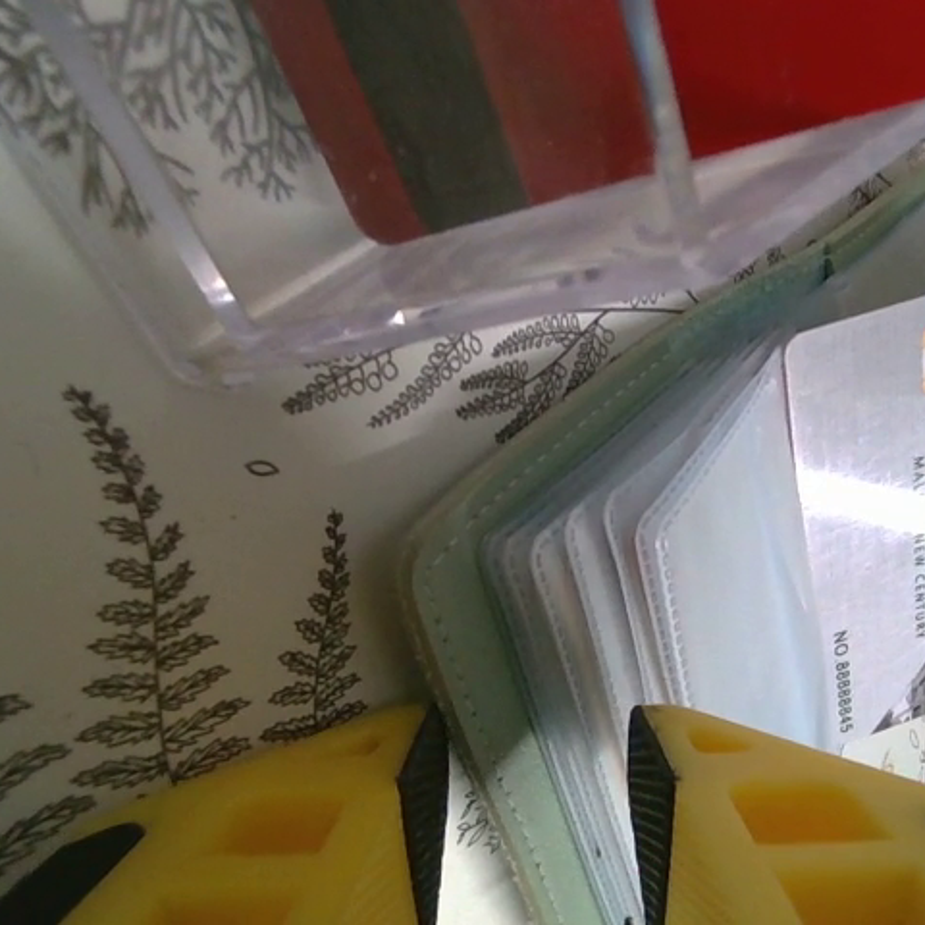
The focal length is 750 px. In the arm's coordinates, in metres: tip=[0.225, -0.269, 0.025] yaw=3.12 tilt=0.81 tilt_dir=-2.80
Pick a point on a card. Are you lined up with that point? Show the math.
Card: pixel (924, 399)
Spot straight below the gripper: (518, 727)
Gap right in the image: about 0.069 m
Gap up in the image: about 0.038 m
Image right, in the arm's axes = (cos(yaw), sin(yaw)) = (cos(3.12), sin(3.12)) = (-1.000, 0.022)
Image up, in the arm's axes = (-sin(yaw), cos(yaw)) = (-0.022, -1.000)
Move = gap right * image right + gap up * image up = 0.069 * (-1.000, 0.022) + 0.038 * (-0.022, -1.000) = (-0.070, -0.036) m
New position = tip + move = (0.225, -0.269) + (-0.070, -0.036) = (0.155, -0.305) m
Length of the move = sqrt((-0.070)^2 + (-0.036)^2) = 0.079 m
Lined up (within 0.02 m)? 0.079 >= 0.02, so no
